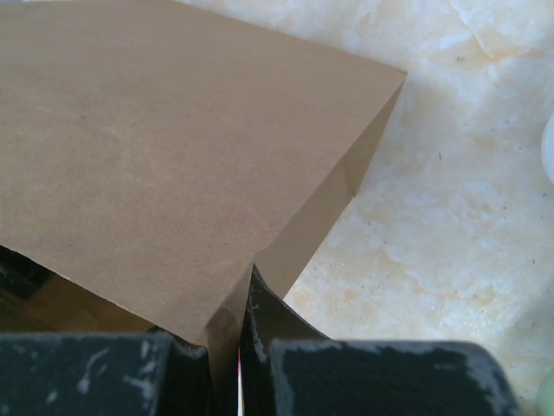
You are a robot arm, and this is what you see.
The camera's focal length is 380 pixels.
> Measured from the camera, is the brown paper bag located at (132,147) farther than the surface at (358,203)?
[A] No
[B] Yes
A
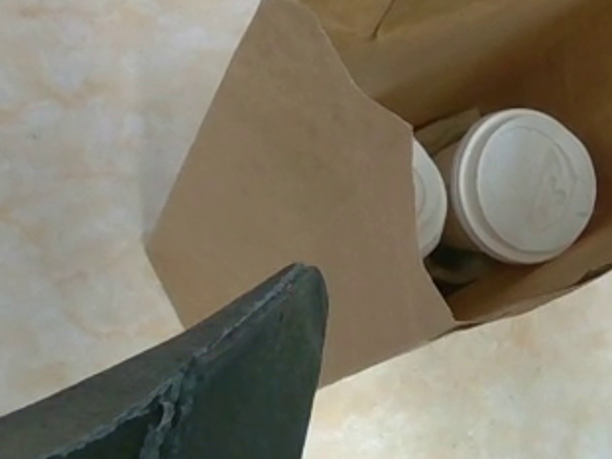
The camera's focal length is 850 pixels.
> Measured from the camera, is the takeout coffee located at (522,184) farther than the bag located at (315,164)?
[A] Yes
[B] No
A
